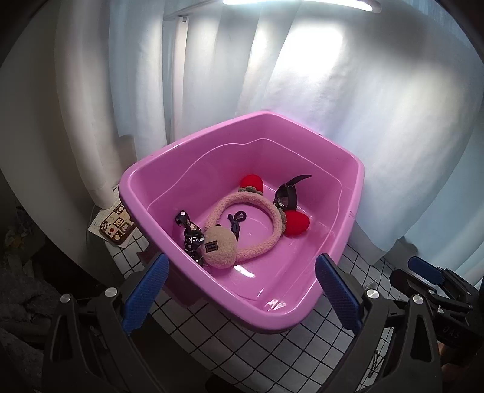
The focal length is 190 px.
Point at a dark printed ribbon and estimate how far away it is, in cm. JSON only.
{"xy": [190, 232], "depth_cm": 31.4}
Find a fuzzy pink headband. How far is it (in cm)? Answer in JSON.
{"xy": [273, 217], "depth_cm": 39.9}
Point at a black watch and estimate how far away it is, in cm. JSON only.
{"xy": [286, 198], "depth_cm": 42.2}
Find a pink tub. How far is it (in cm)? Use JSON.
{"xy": [142, 193], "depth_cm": 22.5}
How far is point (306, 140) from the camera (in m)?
0.369
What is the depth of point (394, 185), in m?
0.260
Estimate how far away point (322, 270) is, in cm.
9.9
